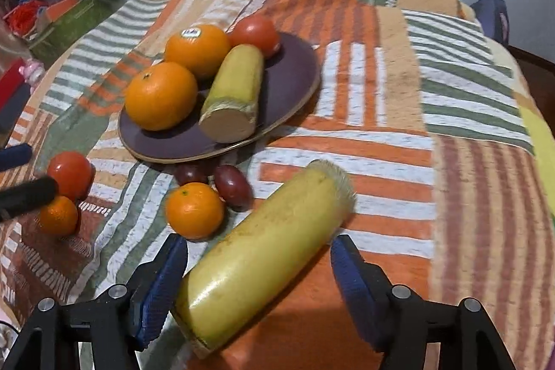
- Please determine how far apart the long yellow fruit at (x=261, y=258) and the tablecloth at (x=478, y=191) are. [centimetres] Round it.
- approximately 15 cm
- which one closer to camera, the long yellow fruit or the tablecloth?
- the long yellow fruit
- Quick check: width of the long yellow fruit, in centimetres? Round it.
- approximately 4 cm
